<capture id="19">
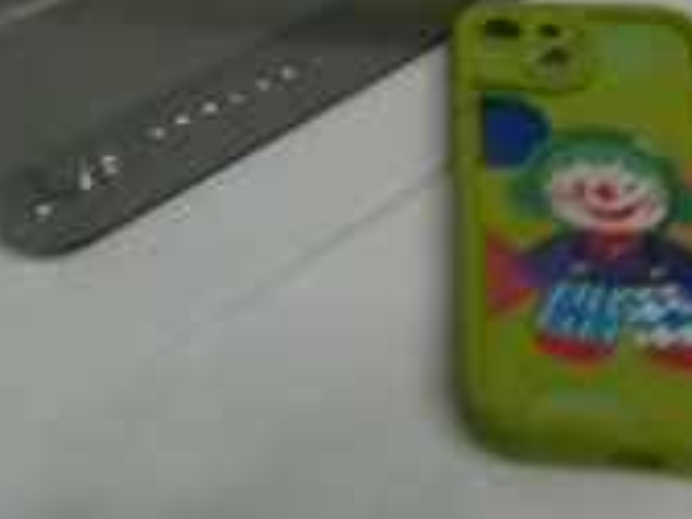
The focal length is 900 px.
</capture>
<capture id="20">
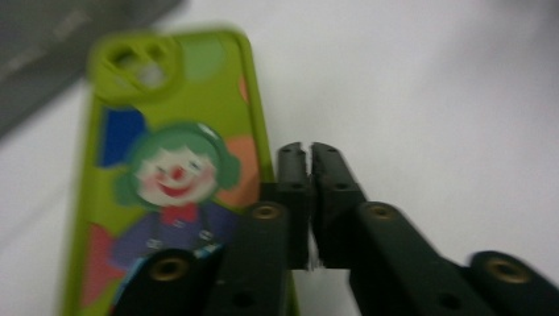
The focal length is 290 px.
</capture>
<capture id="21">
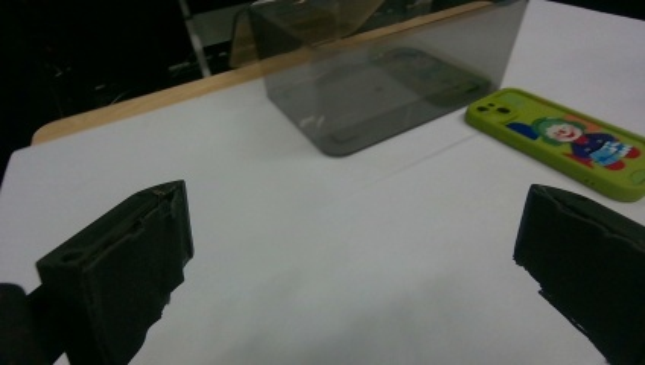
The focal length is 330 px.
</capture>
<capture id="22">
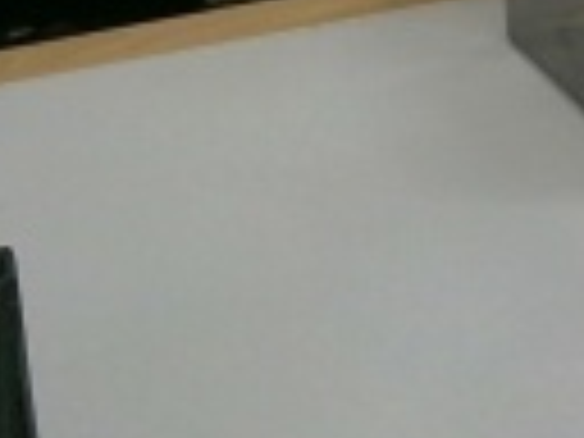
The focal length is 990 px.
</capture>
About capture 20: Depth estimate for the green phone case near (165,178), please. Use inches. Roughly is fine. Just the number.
4
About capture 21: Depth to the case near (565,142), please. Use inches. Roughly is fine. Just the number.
11
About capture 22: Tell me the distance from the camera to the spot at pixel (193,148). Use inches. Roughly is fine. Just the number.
14
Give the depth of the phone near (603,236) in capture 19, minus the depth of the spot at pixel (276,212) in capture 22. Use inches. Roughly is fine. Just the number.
-3
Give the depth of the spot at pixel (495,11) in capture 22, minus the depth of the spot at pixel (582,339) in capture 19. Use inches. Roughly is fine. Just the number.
8
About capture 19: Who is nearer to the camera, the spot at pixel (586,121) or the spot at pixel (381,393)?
spot at pixel (381,393)
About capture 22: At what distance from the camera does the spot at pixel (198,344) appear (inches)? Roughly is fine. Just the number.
10
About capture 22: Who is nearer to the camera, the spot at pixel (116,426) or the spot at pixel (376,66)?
spot at pixel (116,426)
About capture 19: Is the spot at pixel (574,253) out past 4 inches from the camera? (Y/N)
Y
